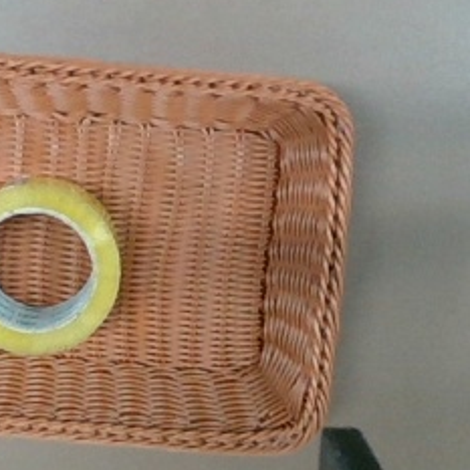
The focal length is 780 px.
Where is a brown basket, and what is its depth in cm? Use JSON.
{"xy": [218, 174], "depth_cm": 54.8}
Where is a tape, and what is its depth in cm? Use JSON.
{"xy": [21, 327], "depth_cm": 51.2}
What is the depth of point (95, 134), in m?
0.55
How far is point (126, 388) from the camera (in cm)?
54.5
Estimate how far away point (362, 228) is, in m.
0.56
